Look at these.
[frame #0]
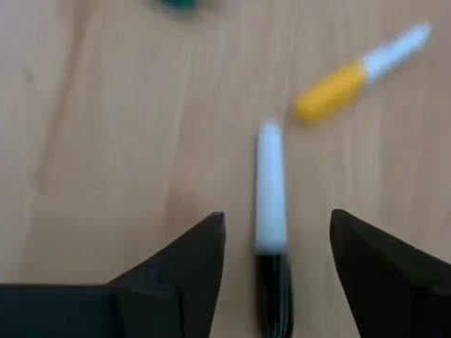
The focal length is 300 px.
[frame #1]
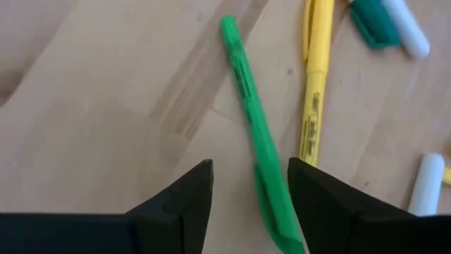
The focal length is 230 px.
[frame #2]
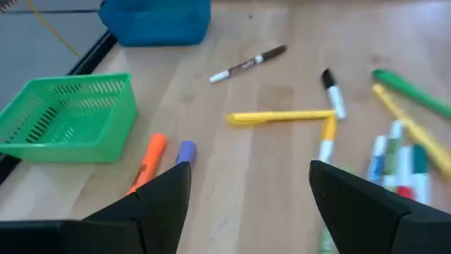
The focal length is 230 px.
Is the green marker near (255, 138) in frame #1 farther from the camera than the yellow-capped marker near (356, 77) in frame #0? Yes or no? No.
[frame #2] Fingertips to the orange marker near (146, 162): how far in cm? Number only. 17.9
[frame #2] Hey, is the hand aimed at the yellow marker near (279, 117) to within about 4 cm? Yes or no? No.
